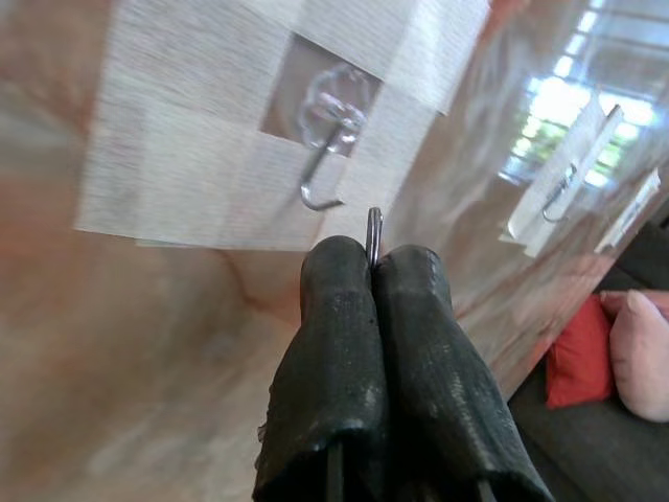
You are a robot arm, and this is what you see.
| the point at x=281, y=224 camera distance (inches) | 5.3 |
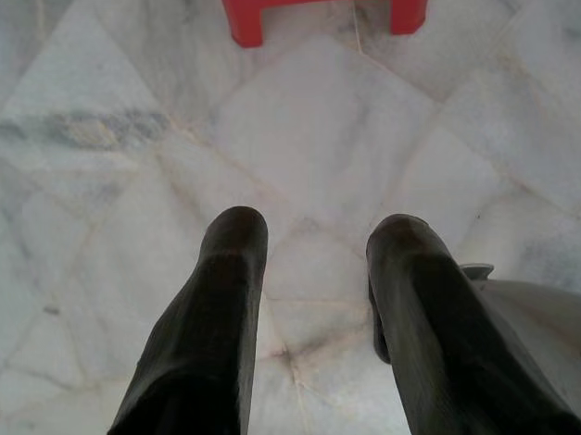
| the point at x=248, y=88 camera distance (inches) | 27.5 |
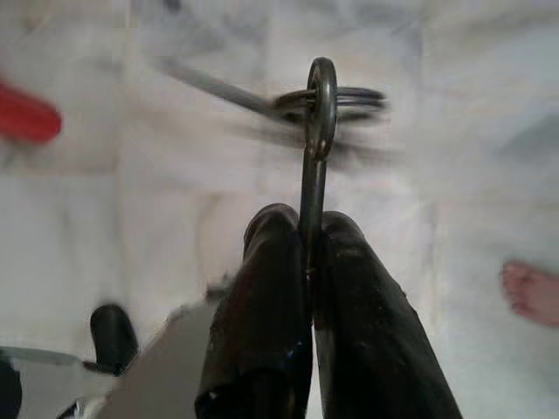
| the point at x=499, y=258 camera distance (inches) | 24.6 |
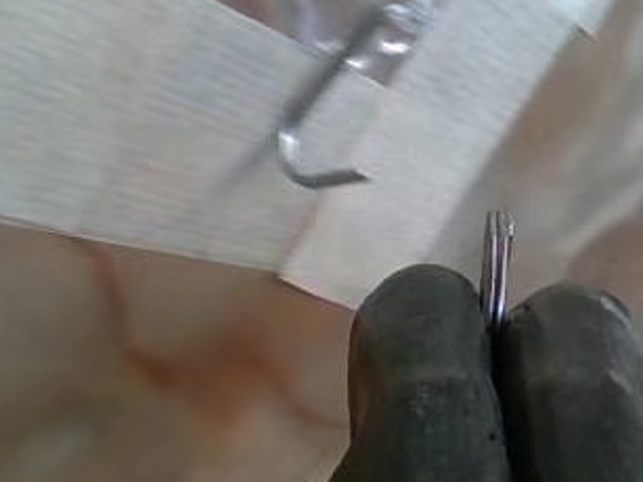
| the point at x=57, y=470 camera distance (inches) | 5.8 |
